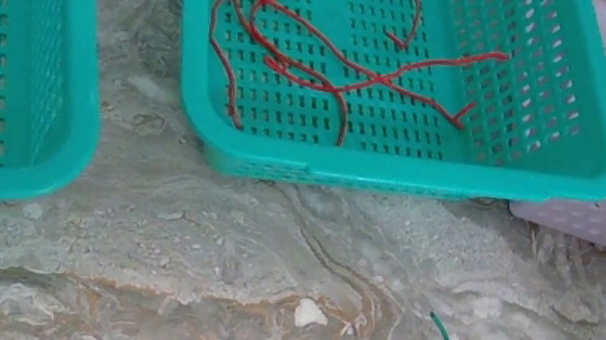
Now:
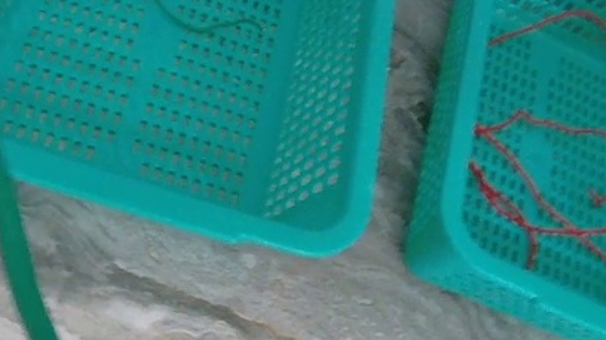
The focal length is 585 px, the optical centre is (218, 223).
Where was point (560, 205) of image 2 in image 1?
[364, 57]
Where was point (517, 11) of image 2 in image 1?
out of view
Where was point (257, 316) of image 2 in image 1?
[56, 267]
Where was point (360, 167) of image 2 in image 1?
[77, 78]
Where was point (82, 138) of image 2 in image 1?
out of view
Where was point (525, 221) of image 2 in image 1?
[329, 85]
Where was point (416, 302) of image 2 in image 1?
[230, 200]
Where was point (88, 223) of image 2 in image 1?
out of view
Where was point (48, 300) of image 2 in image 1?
out of view
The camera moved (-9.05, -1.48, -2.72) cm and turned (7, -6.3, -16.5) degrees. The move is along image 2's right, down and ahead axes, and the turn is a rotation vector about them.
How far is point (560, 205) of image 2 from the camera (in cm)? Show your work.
Same point in image 1: (364, 57)
Lens distortion: small
Without the rotation = (364, 57) rotated by (-7, 6.3, 16.5) degrees = (462, 184)
Disparity in x = 462 - 560 = -98 px
Pixels from centre = 462 - 218 = 244 px
Depth = (focal length × move right - pixels from centre × move ahead) / disparity = (585 × (-9.05) - 244 × (-2.72)) / (-98) = (-5294.25 - (-663.68)) / (-98) = -4630.57 / (-98) = 47.3 cm
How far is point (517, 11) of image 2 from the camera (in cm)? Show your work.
Same point in image 1: out of view, so can't triangulate
Depth by eye ≈ 51.5 cm
